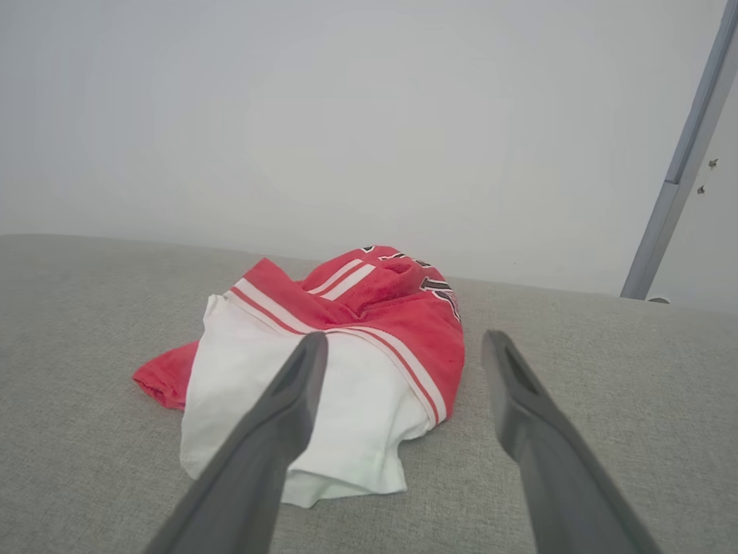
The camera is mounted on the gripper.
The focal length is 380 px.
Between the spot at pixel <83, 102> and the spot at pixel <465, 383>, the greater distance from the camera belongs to the spot at pixel <83, 102>.
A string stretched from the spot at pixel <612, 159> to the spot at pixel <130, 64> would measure 708 millimetres.
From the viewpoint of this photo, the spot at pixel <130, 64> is 572 millimetres away.
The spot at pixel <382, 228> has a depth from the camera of 607 millimetres.
